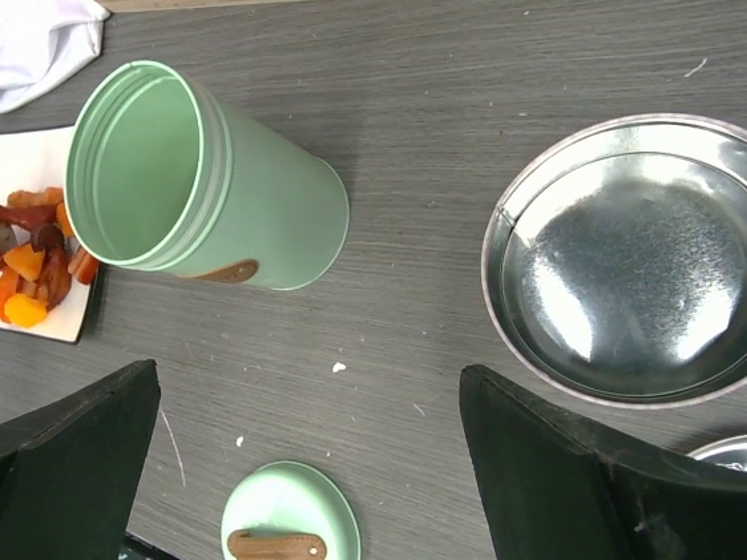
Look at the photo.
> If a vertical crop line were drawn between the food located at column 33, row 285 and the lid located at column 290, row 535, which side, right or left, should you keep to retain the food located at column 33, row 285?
Left
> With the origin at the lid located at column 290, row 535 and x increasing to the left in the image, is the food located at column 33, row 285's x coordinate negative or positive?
Positive
